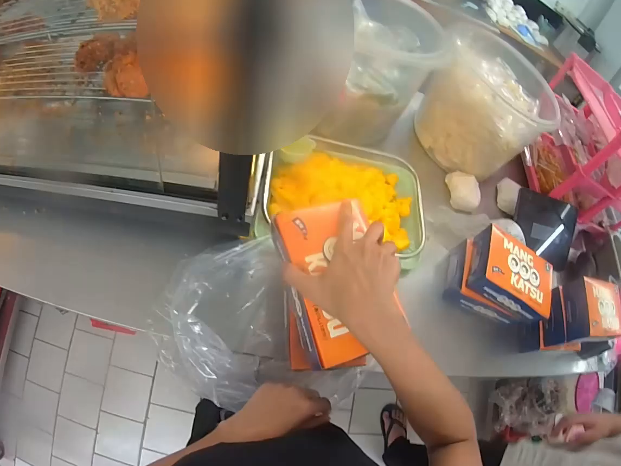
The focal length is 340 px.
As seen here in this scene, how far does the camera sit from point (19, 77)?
430 millimetres

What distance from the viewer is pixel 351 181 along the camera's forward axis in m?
0.583

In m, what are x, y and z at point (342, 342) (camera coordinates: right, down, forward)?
(0.035, 0.114, 0.338)

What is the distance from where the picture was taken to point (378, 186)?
23.62 inches

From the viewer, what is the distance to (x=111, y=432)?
0.928 meters

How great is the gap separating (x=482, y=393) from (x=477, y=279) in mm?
995

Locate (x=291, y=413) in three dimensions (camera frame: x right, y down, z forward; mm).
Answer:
(-14, 188, 313)

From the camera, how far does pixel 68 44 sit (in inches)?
19.35

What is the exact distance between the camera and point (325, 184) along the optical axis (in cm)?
57.6

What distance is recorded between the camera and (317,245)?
0.371 m

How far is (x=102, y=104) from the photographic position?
0.454 m

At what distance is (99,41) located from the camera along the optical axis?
416 mm

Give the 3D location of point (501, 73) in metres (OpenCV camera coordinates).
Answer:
(0.434, -0.344, 0.586)

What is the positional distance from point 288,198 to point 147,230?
0.273m
